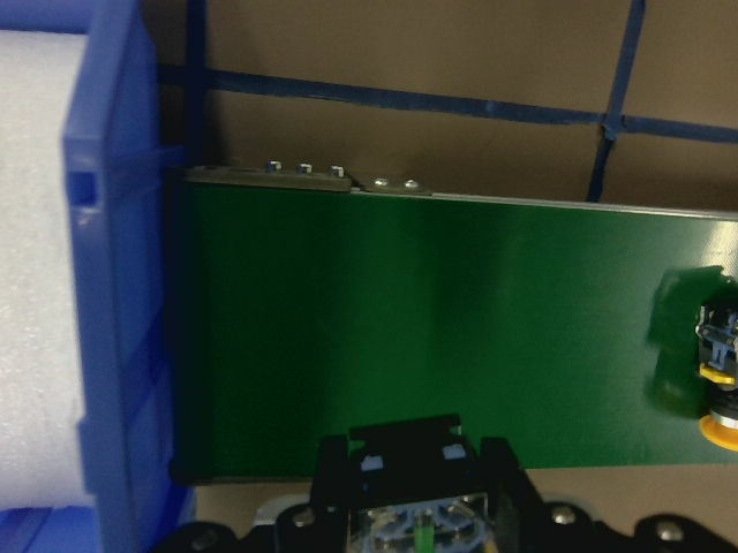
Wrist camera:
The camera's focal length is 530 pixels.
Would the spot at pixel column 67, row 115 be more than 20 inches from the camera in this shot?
No
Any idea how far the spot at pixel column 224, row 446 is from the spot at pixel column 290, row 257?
Measured in 3D, the distance from the spot at pixel column 224, row 446 to the spot at pixel column 290, row 257 is 4.1 inches.
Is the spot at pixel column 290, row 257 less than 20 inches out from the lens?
Yes
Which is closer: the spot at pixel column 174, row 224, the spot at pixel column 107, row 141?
For the spot at pixel column 174, row 224 versus the spot at pixel column 107, row 141, closer to the camera is the spot at pixel column 107, row 141.
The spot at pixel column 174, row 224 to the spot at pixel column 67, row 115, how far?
The segment joining the spot at pixel column 174, row 224 and the spot at pixel column 67, row 115 has a length of 3.0 inches.
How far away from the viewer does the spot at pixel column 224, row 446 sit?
Judging by eye, the spot at pixel column 224, row 446 is 10.7 inches from the camera.
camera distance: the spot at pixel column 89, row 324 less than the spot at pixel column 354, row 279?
Yes
